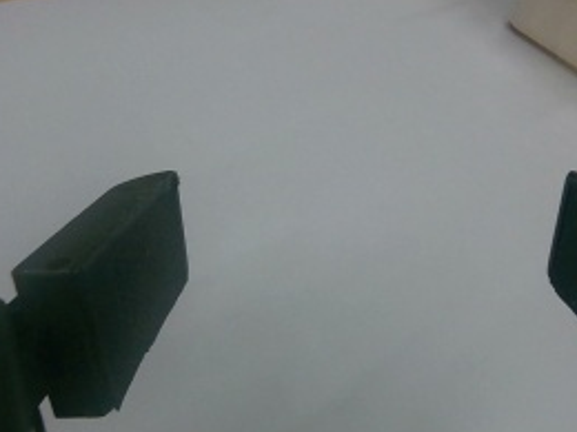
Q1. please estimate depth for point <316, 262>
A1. About 222 mm.

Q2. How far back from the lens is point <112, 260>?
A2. About 76 mm.

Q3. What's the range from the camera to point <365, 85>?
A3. About 312 mm.

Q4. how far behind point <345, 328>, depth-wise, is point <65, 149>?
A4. About 59 mm.

